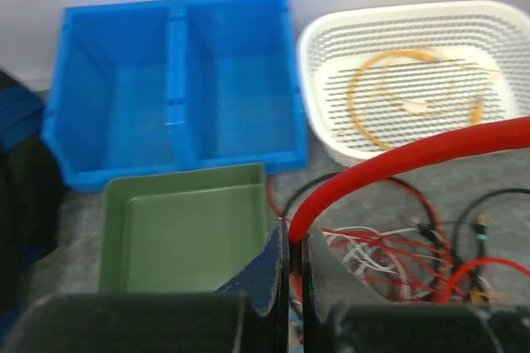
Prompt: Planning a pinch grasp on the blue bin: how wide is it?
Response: I'd estimate 29.9 cm.

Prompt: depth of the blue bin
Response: Approximately 58.2 cm.

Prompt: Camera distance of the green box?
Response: Looks like 48.3 cm.

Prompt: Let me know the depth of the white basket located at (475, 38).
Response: The depth is 58.4 cm.

